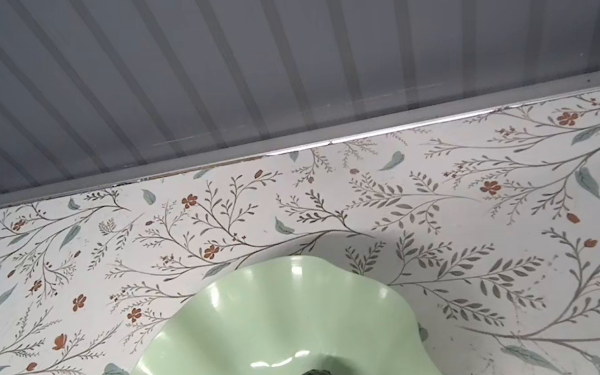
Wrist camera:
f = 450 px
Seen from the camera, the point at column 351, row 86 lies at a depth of 48 centimeters.
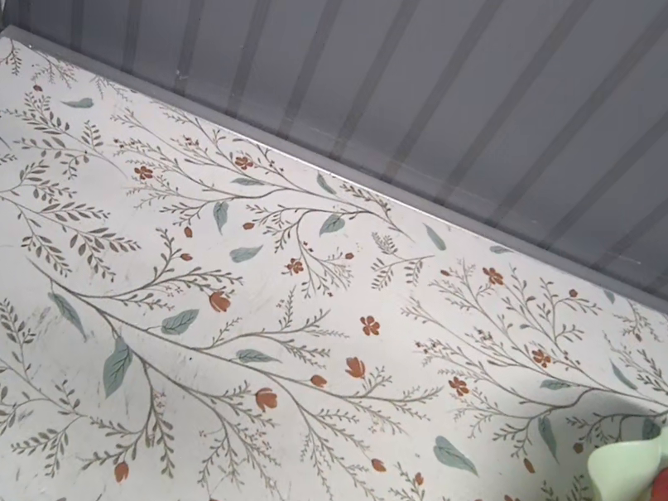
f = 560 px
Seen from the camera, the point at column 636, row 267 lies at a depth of 62 centimeters.
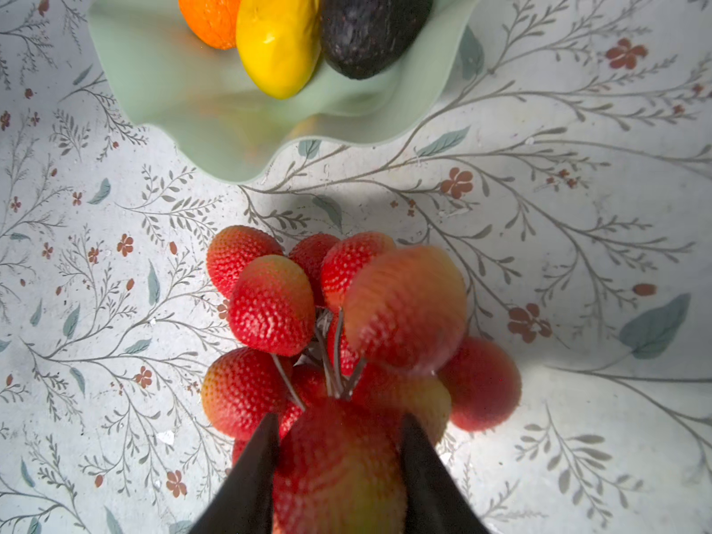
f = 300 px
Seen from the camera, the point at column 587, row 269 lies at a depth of 15 centimeters.
